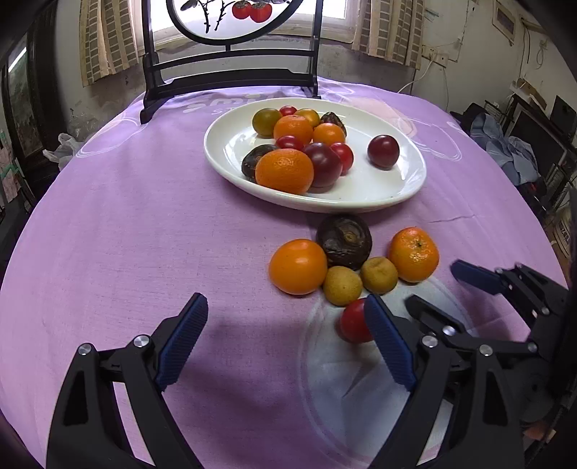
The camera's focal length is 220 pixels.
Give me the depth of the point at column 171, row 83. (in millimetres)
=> About 341 millimetres from the camera.
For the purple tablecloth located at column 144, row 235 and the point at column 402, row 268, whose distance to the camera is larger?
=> I'd go with the purple tablecloth located at column 144, row 235.
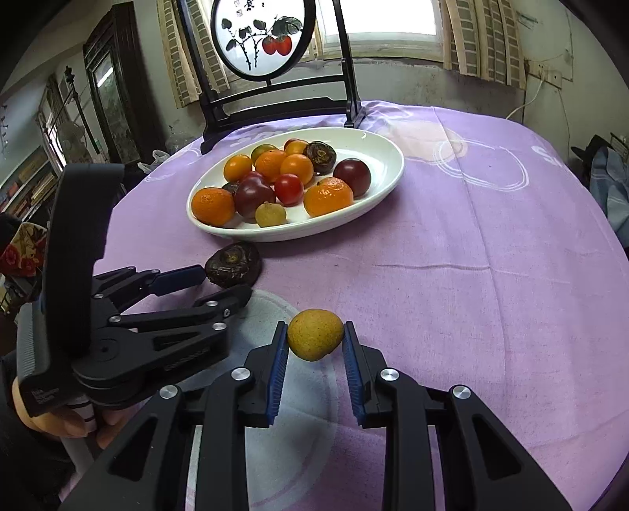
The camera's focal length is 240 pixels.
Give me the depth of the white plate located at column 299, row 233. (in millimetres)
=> About 185 millimetres from the camera.
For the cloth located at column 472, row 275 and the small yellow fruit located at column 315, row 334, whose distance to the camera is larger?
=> I'd go with the cloth.
